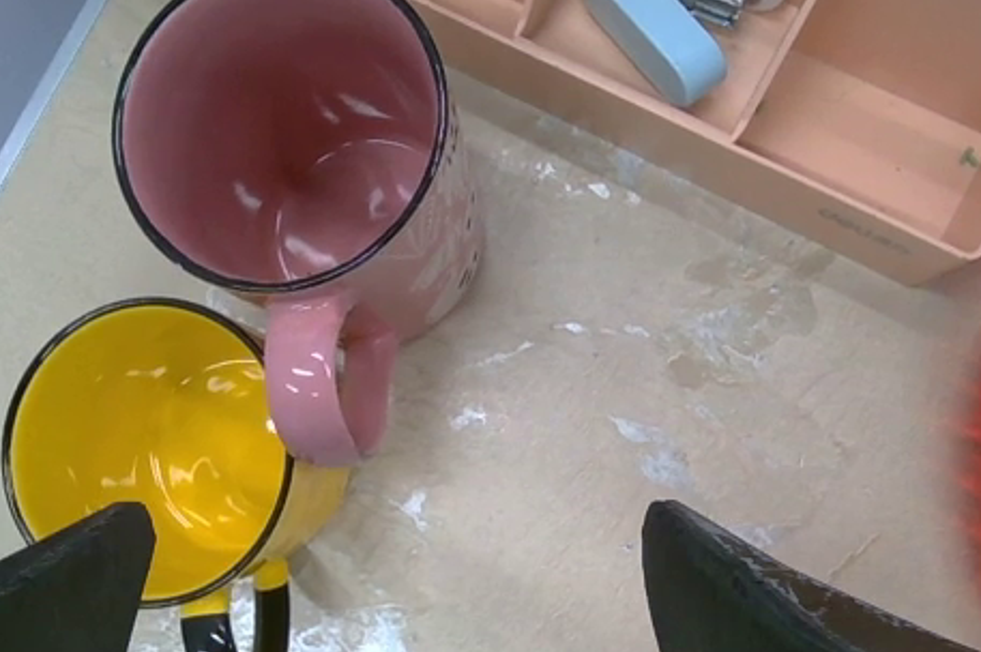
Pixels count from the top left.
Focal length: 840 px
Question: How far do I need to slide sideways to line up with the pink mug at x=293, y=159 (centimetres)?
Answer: Roughly 4.3 centimetres to the left.

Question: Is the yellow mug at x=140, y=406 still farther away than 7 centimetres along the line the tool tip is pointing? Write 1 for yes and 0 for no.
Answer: 1

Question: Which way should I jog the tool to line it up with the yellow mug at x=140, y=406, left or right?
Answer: The answer is left.

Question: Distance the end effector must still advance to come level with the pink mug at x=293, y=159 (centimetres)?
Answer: Around 17.9 centimetres forward.

